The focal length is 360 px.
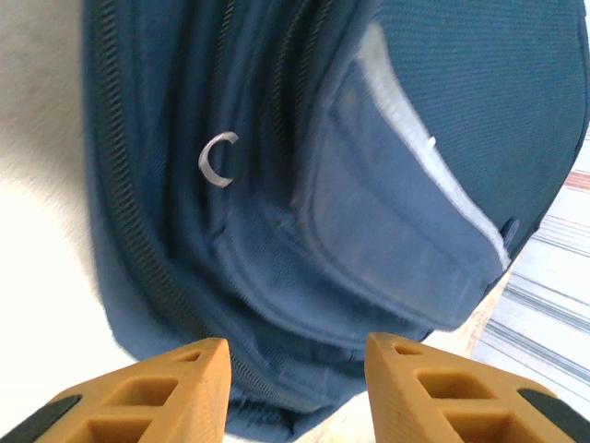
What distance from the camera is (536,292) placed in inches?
24.70

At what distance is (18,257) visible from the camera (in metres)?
0.122

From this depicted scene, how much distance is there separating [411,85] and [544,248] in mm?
671

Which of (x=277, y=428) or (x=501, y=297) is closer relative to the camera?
(x=277, y=428)

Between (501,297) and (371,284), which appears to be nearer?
(371,284)

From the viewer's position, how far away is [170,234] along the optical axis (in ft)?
0.350

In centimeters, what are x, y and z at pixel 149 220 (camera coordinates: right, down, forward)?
(-4.0, 0.0, 10.3)

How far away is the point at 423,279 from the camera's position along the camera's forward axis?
0.163 metres

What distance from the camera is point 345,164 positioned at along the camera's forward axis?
10.0 cm

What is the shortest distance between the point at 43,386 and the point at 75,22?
0.136 m

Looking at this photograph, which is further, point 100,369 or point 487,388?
point 100,369

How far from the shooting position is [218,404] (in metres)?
0.083

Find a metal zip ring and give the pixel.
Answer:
[217, 159]

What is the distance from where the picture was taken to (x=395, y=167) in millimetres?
116

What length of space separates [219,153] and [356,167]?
39 millimetres

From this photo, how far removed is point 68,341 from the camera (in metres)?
0.144

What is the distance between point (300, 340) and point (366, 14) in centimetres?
11.6

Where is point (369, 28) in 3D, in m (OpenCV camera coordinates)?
(0.019, -0.045, 0.085)
